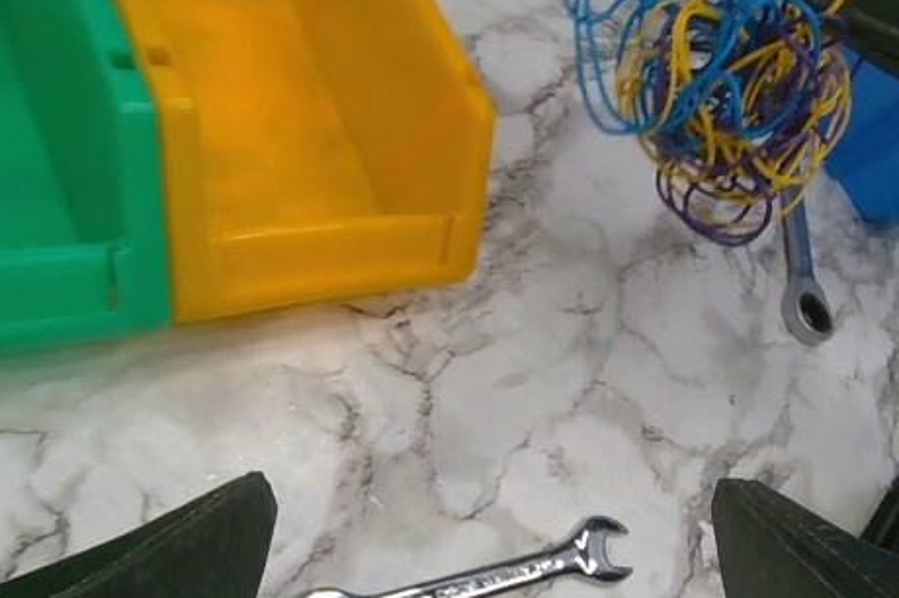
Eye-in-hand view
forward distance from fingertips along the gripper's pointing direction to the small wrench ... 1.9 inches
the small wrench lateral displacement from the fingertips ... Left by 0.7 inches
